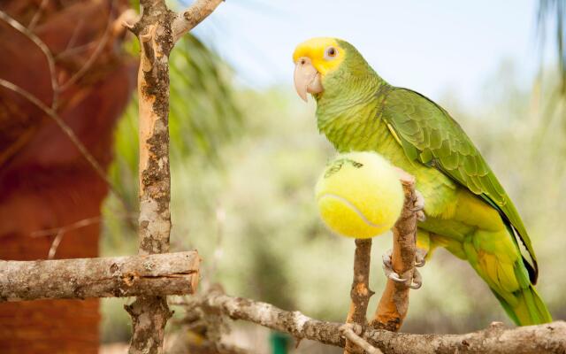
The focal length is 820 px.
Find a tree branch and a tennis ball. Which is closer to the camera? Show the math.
Tree branch: at (400, 264), depth ≈ 67.1 cm
Tennis ball: at (359, 195), depth ≈ 54.7 cm
Comparison: 54.7 < 67.1
Closer to the camera: tennis ball
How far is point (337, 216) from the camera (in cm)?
55.3
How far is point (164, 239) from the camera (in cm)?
62.9
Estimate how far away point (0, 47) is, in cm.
99.0
